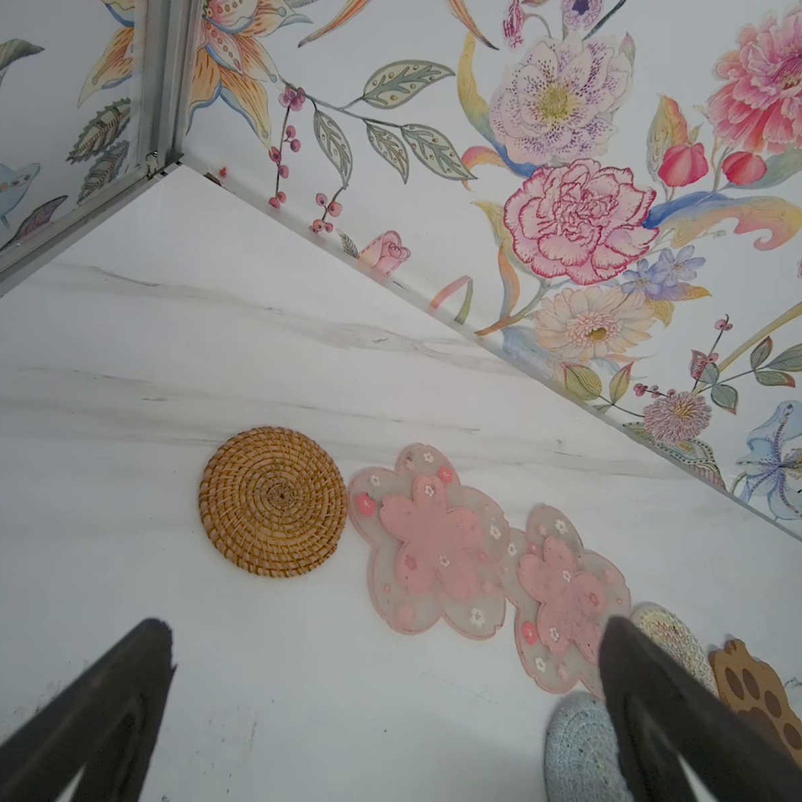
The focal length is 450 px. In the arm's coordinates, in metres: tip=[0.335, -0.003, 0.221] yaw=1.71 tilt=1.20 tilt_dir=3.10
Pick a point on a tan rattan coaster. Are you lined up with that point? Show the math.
Tan rattan coaster: at (274, 496)
Where the gripper would land if it went straight down: (209, 740)
Gap right in the image ≈ 0.014 m
Gap up in the image ≈ 0.134 m
Image right, in the arm's axes = (cos(yaw), sin(yaw)) = (cos(1.71), sin(1.71)) = (-0.139, 0.990)
Image up, in the arm's axes = (-sin(yaw), cos(yaw)) = (-0.990, -0.139)
Move = gap right × image right + gap up × image up = 0.014 × (-0.139, 0.990) + 0.134 × (-0.990, -0.139) = (-0.135, -0.005) m
Goal = tip + move = (0.335, -0.003) + (-0.135, -0.005) = (0.200, -0.008) m
Length of the move = √((-0.135)² + (-0.005)²) = 0.135 m
Lined up (within 0.02 m)? 0.135 ≥ 0.02, so no
